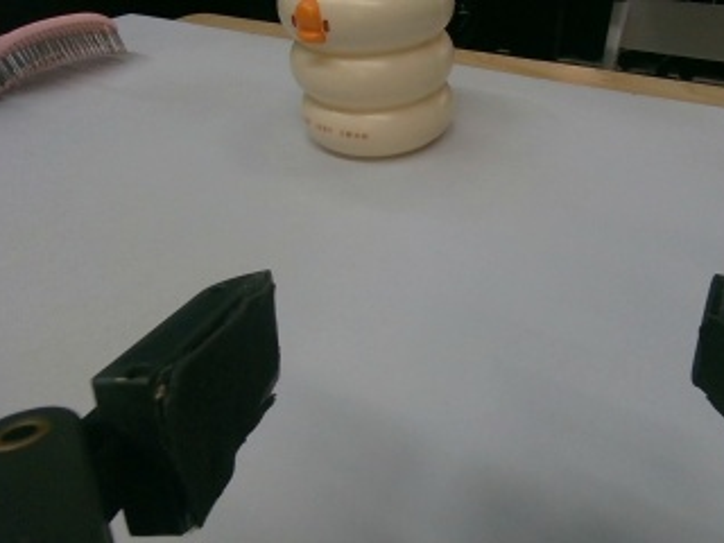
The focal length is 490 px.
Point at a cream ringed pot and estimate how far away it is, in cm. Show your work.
Location: (374, 73)
Endpoints: (295, 79), (446, 79)
Span in pixels = 446 - 295 = 151 px
Physical span ≈ 9.1 cm
Depth = focal length · physical span / span in pixels = 490 · 9.1 / 151 = 29.5 cm
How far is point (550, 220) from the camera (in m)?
0.262
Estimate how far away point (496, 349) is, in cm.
19.8
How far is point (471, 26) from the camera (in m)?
1.942
